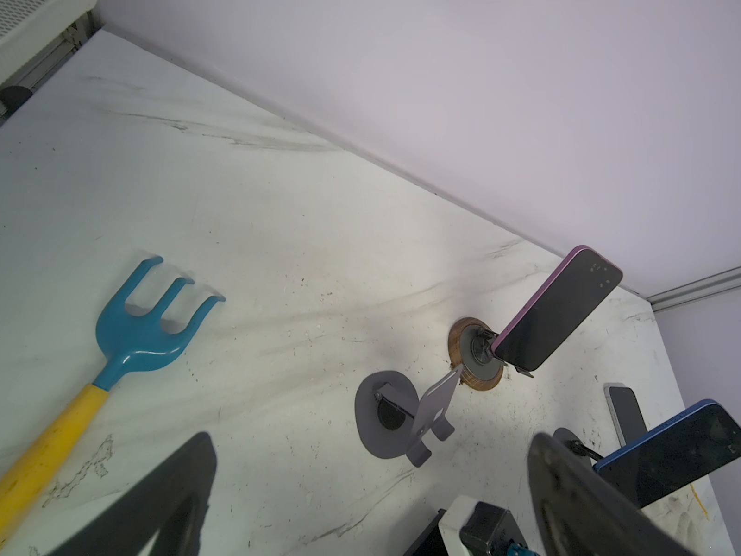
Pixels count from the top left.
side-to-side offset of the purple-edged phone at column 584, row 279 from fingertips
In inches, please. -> Should be 9 inches to the right.
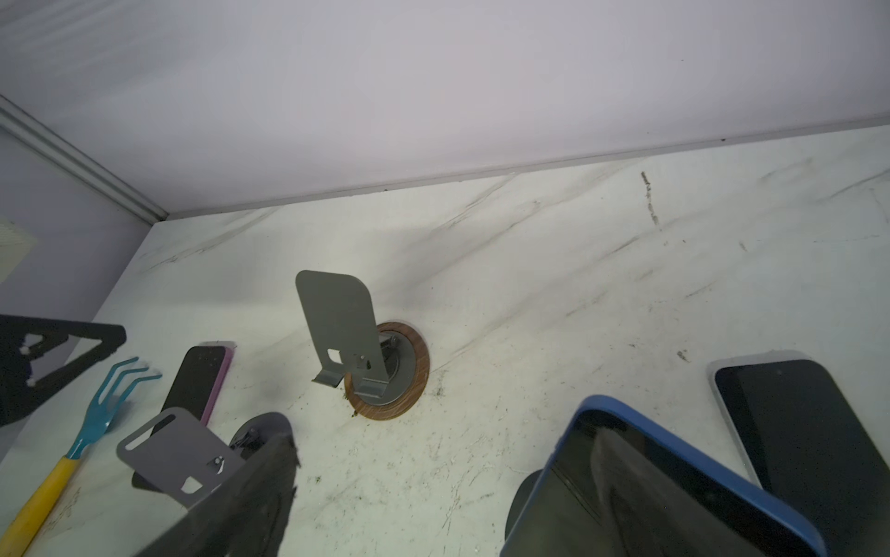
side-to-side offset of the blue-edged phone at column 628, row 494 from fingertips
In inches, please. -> Should be 2 inches to the right.
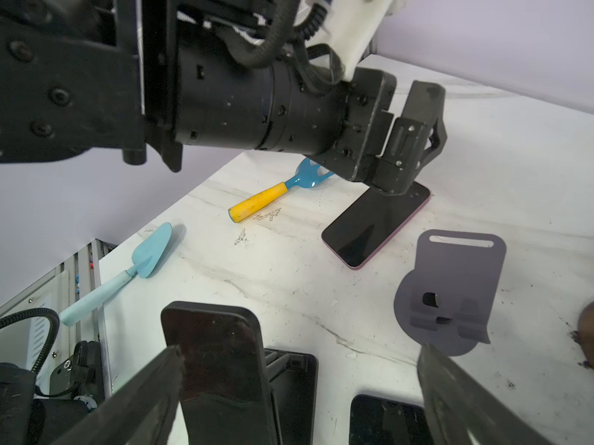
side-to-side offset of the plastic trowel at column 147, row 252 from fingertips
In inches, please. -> Should be 10 inches to the left.
